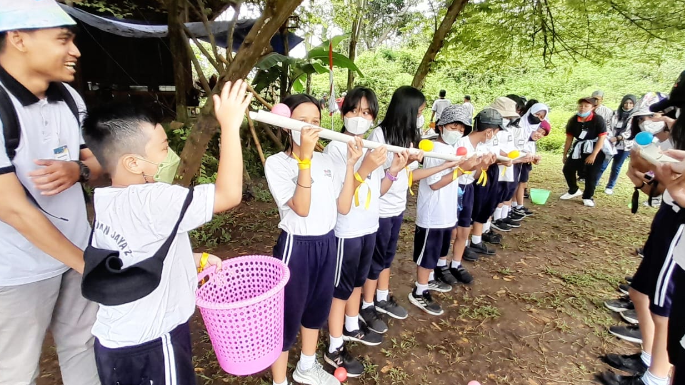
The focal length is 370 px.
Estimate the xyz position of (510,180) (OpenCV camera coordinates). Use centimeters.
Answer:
(227, -16, 501)

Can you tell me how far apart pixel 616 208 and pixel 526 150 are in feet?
9.78

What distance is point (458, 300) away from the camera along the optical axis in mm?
3742

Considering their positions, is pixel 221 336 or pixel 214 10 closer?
pixel 221 336

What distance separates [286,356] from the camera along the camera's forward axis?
2257 mm

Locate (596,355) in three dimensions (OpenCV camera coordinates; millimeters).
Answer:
(2040, 1308, 3009)

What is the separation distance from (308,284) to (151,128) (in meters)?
1.18

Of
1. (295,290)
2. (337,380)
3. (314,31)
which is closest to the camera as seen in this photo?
(295,290)

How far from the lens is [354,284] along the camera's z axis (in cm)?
262

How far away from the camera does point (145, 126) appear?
1464mm

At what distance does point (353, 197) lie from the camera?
242 centimetres

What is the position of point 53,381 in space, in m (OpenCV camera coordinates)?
(-1.95, 1.27, 2.50)

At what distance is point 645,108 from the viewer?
2.96 metres

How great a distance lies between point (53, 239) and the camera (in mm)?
1466

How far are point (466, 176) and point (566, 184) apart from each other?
580cm

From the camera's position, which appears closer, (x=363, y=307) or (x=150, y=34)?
(x=363, y=307)

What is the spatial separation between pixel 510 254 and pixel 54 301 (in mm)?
4739

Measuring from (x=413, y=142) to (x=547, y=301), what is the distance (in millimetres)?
2298

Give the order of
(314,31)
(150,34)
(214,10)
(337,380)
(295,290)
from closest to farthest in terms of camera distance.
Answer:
(295,290) < (337,380) < (150,34) < (214,10) < (314,31)

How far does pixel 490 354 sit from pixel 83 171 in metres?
3.04

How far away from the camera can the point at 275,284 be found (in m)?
2.09

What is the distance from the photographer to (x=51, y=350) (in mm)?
2778

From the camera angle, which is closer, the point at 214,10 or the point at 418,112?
the point at 418,112
